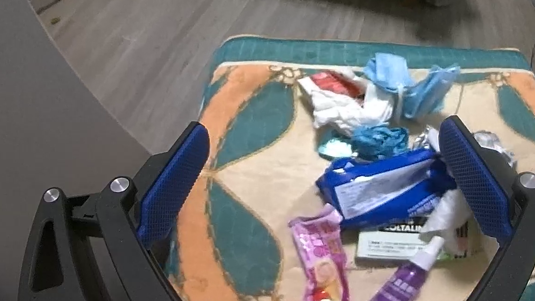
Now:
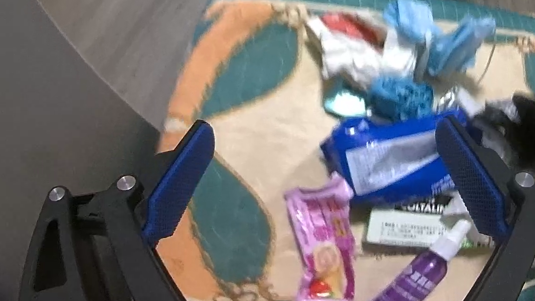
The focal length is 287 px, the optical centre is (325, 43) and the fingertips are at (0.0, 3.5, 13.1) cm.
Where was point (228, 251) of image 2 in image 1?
[245, 270]
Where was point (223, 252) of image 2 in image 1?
[241, 271]
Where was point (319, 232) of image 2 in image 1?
[318, 250]
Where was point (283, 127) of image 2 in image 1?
[284, 169]
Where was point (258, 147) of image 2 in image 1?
[265, 187]
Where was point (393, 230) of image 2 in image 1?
[378, 246]
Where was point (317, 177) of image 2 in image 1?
[314, 207]
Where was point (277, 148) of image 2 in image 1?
[280, 186]
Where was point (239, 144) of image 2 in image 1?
[250, 185]
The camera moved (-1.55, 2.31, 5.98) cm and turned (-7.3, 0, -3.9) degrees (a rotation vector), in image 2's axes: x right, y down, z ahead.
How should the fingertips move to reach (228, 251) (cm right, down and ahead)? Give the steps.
Match in image 1: (245, 270)
Lens distortion: too large to triangulate
Estimated depth ≈ 18.1 cm
Right of the camera ≈ -8.0 cm
Down from the camera ≈ 17.3 cm
From the fingertips = (right, down, depth) - fingertips = (-8.0, 17.3, 18.1) - (0.0, 3.5, 13.1) = (-8.0, 13.8, 5.0) cm
Would closing now pinch that exact spot? no
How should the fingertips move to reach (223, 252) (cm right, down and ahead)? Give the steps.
Match in image 1: (241, 271)
Lens distortion: too large to triangulate
Estimated depth ≈ 18.0 cm
Right of the camera ≈ -8.5 cm
Down from the camera ≈ 17.5 cm
From the fingertips = (right, down, depth) - fingertips = (-8.5, 17.5, 18.0) - (0.0, 3.5, 13.1) = (-8.5, 14.0, 4.9) cm
Would closing now pinch that exact spot? no
